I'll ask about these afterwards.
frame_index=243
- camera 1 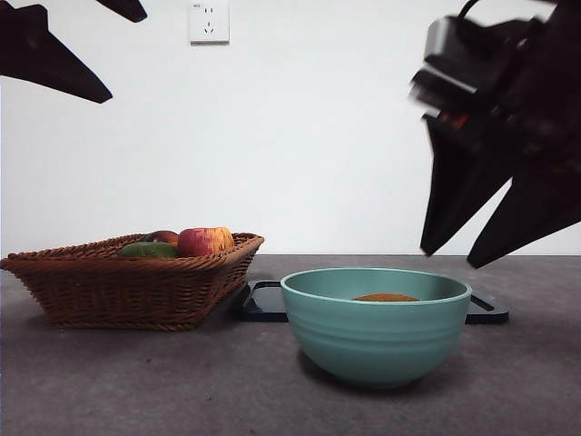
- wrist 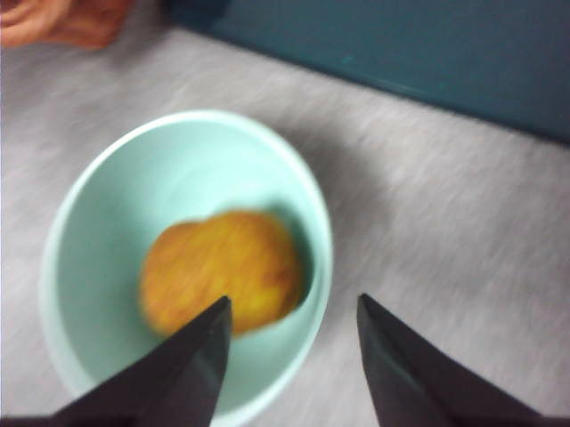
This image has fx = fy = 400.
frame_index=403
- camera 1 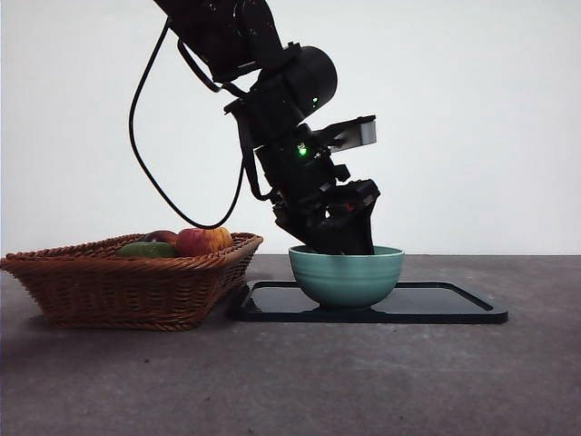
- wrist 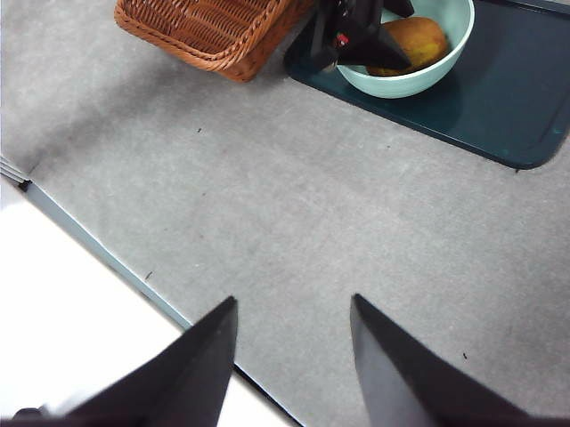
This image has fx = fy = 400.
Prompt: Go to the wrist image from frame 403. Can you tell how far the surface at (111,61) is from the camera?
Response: Along the camera's viewing axis, the surface at (111,61) is 50.8 cm out.

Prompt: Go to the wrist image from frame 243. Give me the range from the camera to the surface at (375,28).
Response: Along the camera's viewing axis, the surface at (375,28) is 20.8 cm out.

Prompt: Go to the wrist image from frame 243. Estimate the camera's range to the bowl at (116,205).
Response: The range from the camera to the bowl at (116,205) is 18.9 cm.

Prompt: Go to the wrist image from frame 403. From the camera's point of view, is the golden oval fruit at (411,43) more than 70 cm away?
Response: no

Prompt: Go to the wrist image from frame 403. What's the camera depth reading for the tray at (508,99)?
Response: The tray at (508,99) appears at a camera distance of 34.2 cm.

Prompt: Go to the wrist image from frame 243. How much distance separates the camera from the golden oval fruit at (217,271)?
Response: Relative to the camera, the golden oval fruit at (217,271) sits at a depth of 16.3 cm.

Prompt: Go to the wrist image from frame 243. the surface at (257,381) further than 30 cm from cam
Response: no

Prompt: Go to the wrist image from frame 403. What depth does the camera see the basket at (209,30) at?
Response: The depth of the basket at (209,30) is 47.1 cm.

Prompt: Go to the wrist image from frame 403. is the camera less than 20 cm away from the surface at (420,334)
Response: no

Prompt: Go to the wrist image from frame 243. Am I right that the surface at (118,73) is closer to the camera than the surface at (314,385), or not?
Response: no

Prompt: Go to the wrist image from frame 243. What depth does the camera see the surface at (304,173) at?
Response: The surface at (304,173) is at a depth of 15.6 cm.

